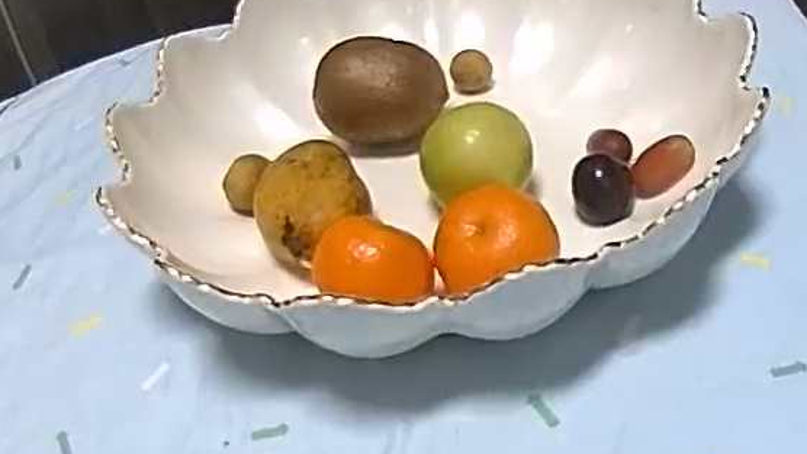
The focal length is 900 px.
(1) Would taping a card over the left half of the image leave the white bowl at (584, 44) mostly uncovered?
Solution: yes
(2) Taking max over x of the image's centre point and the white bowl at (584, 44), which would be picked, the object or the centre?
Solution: the object
